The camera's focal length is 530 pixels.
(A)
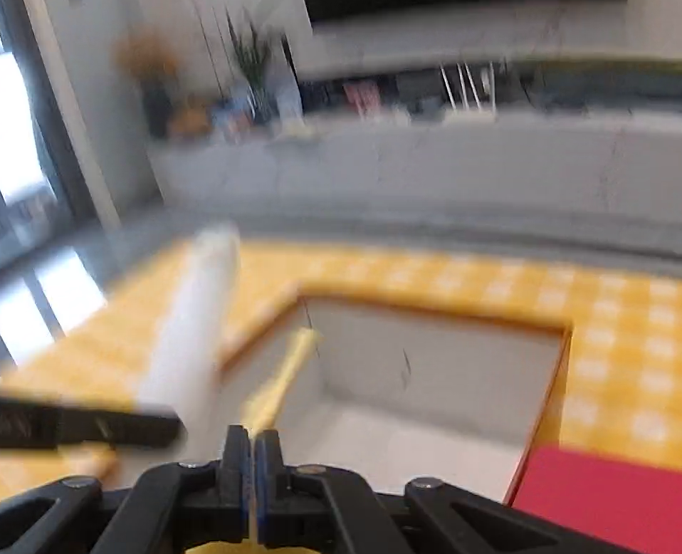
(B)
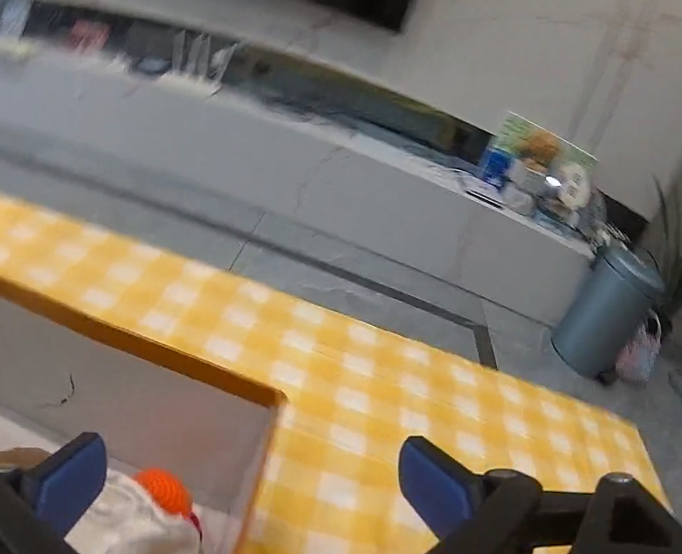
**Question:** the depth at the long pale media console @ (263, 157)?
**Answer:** Looks like 1.664 meters.

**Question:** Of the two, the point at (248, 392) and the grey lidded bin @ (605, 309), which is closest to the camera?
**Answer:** It looks like the point at (248, 392) is nearer.

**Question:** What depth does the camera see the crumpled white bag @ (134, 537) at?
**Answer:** The depth is 0.200 meters.

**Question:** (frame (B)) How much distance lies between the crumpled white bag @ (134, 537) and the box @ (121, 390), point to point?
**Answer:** 0.107 meters

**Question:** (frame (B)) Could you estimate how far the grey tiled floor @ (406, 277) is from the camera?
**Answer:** Looks like 1.712 meters.

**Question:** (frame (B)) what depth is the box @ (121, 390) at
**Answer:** Roughly 0.286 meters from the viewpoint.

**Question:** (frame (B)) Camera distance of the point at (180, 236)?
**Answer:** Estimated at 1.418 meters.

